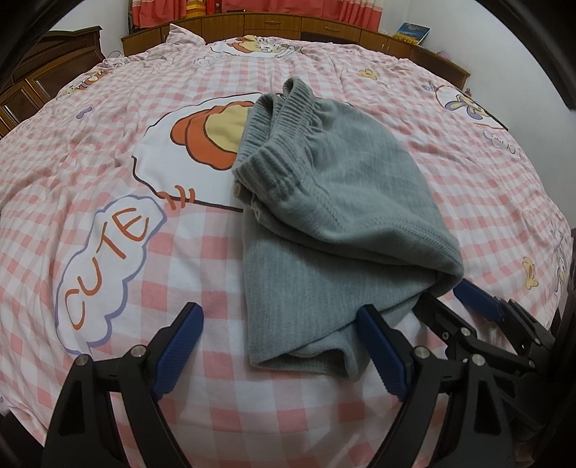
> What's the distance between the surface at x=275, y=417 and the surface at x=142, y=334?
approx. 8.6 centimeters
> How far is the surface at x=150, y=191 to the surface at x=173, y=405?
approx. 15.7 centimeters
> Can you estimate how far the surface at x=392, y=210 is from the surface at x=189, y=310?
approx. 12.0 centimeters
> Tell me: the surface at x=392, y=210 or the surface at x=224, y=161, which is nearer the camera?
the surface at x=392, y=210
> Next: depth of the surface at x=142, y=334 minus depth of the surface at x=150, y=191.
approx. -5.8 centimeters
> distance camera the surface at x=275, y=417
approx. 9.3 centimeters
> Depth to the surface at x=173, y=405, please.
approx. 8.6 centimeters
